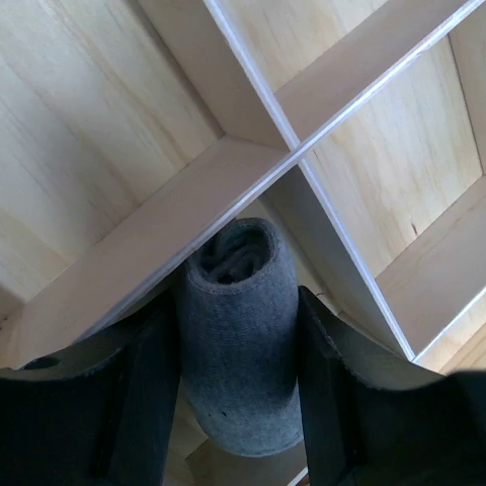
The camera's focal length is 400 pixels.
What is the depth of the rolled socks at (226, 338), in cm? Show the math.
Physical size ≈ 3.5 cm
Edges: (181, 340), (294, 336)
Apparent size = sqrt((294 - 181)^2 + (340 - 336)^2) = 113 px
Distance = focal length * physical size / apparent size = 400 * 3.5 / 113 = 12.4 cm
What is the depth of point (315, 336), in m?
0.098
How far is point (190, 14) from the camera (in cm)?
9.4
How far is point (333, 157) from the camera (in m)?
0.166
